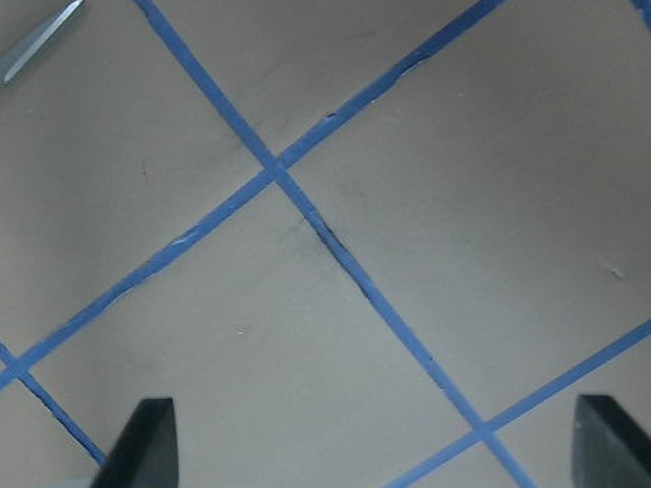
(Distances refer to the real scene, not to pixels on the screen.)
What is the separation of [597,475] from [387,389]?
34.4 centimetres

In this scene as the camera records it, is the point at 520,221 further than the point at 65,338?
No

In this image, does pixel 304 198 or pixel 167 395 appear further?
pixel 167 395

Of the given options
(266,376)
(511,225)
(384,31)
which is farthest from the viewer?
(266,376)

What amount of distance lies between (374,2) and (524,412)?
29.4 cm

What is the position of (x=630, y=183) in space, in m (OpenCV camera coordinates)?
(0.194, -0.039, 0.421)

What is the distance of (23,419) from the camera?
1.596 ft

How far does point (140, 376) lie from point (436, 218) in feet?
0.78

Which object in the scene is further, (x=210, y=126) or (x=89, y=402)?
(x=89, y=402)

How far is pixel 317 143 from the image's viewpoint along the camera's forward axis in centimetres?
42.5

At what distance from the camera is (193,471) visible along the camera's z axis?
0.49 meters

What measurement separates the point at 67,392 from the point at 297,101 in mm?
268

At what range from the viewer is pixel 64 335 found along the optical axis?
46.8 centimetres

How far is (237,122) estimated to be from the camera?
1.391 ft

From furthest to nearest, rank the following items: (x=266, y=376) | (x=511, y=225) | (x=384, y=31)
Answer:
(x=266, y=376)
(x=511, y=225)
(x=384, y=31)

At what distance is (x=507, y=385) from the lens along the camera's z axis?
0.46m

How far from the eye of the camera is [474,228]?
0.43 meters

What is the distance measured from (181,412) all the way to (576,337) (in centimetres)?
28.2

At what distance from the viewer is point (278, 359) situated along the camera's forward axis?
464mm

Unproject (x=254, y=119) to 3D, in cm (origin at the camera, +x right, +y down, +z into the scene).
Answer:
(-4.6, -8.0, 42.3)

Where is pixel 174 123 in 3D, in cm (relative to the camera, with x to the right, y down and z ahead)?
(-9.7, -7.8, 42.6)

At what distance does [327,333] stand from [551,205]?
0.17 m

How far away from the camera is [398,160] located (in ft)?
1.39
